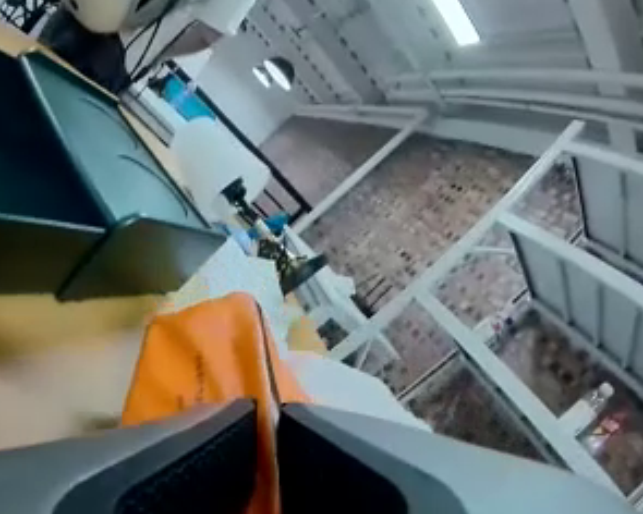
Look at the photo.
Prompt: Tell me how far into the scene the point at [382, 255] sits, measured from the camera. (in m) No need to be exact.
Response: 2.6

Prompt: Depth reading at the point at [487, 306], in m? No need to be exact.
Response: 1.8

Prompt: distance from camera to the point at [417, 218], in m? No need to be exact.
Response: 2.7

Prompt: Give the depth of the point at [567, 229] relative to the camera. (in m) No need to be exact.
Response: 1.7

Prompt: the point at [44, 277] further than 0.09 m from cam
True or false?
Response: true

